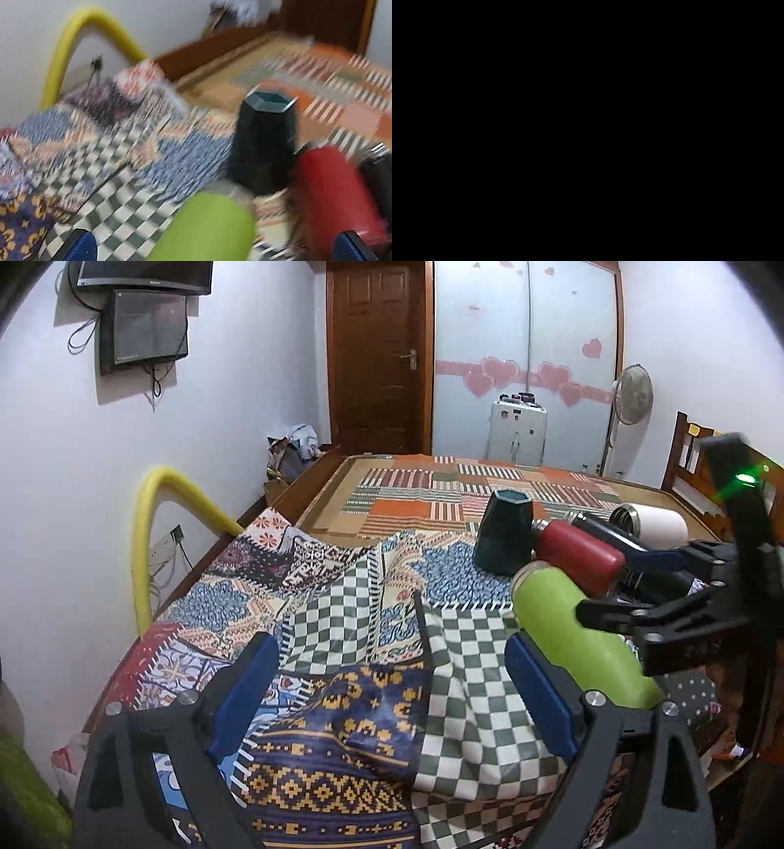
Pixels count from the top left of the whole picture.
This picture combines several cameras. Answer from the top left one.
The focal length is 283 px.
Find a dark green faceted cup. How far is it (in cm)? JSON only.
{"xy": [265, 145], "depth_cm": 24.6}
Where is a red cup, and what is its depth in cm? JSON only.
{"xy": [340, 204], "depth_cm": 18.8}
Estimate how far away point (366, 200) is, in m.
0.191
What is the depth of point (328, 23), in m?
2.285
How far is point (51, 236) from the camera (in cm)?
19.4
